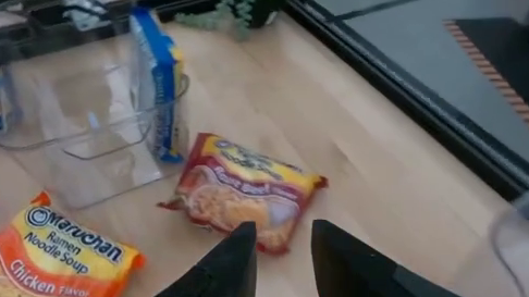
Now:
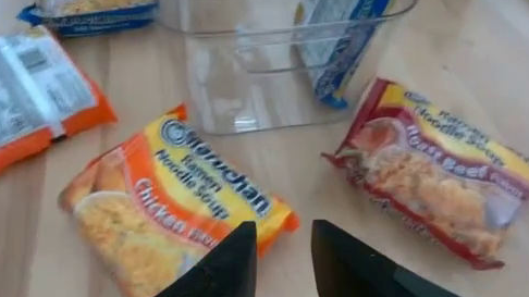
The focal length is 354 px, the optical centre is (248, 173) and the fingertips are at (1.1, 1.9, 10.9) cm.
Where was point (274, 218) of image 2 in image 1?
[125, 261]
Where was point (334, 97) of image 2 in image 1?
[171, 155]
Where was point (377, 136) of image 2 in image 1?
[194, 181]
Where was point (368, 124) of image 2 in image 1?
[191, 172]
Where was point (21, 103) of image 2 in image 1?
out of view
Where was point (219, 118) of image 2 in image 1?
[81, 193]
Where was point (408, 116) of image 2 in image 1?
[215, 160]
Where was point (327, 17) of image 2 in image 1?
[144, 102]
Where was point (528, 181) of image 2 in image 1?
[300, 186]
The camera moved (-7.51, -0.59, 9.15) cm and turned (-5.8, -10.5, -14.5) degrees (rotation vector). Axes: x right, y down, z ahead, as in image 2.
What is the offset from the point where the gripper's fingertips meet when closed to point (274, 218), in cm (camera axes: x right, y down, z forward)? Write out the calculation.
Match in image 1: (125, 261)
Lens distortion: small
Corrected for the turn = (125, 261) rotated by (5.8, 10.5, 14.5) degrees = (182, 197)
Shift in x = 182 − 274 = -92 px
Pixels from centre = 182 − 248 = -66 px
Depth = (focal length × move right − pixels from centre × move ahead) ÷ shift = (354 × (-7.51) − (-66) × 9.15) ÷ (-92) = (-2658.54 − (-603.9)) ÷ (-92) = -2054.64 ÷ (-92) = 22.3 cm
Right of the camera = (x − centre x) × depth ÷ focal length = (274 − 248) × 22.3 ÷ 354 = 1.6 cm
Down from the camera = (y − centre y) × depth ÷ focal length = (218 − 173) × 22.3 ÷ 354 = 2.8 cm
From the fingertips = (right, down, depth) − fingertips = (1.6, 2.8, 22.3) − (1.1, 1.9, 10.9) = (0.5, 0.9, 11.4) cm
Between the fingers? no
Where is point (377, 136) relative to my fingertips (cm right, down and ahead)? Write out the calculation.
Match in image 1: (194, 181)
Lens distortion: small
Corrected for the turn = (194, 181) rotated by (5.8, 10.5, 14.5) degrees = (263, 140)
Shift in x = 263 − 377 = -114 px
Pixels from centre = 263 − 248 = 15 px
Depth = (focal length × move right − pixels from centre × move ahead) ÷ shift = (354 × (-7.51) − 15 × 9.15) ÷ (-114) = (-2658.54 − 137.25) ÷ (-114) = -2795.79 ÷ (-114) = 24.5 cm
Right of the camera = (x − centre x) × depth ÷ focal length = (377 − 248) × 24.5 ÷ 354 = 8.9 cm
Down from the camera = (y − centre y) × depth ÷ focal length = (136 − 173) × 24.5 ÷ 354 = -2.6 cm
From the fingertips = (right, down, depth) − fingertips = (8.9, -2.6, 24.5) − (1.1, 1.9, 10.9) = (7.8, -4.5, 13.6) cm
Between the fingers? no
